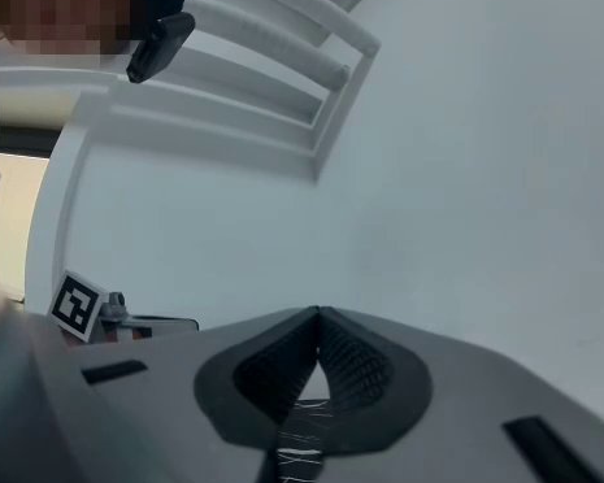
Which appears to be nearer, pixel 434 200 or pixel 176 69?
pixel 434 200

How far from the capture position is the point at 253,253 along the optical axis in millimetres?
710

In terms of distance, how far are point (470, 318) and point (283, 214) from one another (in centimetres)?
70.1

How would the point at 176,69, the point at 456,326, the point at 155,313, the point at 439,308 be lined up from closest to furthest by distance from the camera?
1. the point at 456,326
2. the point at 439,308
3. the point at 155,313
4. the point at 176,69

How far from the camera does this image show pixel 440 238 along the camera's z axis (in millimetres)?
419

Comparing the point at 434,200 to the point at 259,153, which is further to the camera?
the point at 259,153

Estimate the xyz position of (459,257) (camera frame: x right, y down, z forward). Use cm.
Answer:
(36.3, 5.1, 38.1)

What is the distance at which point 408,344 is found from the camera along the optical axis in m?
0.07

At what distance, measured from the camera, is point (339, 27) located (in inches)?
17.84

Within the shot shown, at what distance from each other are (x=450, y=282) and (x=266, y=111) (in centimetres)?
101.0

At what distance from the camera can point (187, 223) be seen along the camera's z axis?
1.997 ft

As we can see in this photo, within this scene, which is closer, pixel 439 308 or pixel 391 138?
pixel 439 308

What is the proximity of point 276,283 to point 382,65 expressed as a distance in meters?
0.92

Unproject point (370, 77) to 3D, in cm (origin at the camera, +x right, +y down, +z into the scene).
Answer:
(26.2, -63.5, 57.1)

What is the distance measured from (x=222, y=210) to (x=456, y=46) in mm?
920

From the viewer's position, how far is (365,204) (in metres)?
0.64

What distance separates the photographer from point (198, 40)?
526mm

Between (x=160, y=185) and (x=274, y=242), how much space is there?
0.45 metres

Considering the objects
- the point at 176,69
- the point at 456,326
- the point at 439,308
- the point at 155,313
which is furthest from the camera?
the point at 176,69

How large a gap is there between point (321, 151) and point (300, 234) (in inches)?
16.04

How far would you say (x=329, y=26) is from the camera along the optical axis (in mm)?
453

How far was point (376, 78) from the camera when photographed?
55.1 cm

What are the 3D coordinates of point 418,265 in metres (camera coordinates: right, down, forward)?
(0.308, 0.072, 0.474)
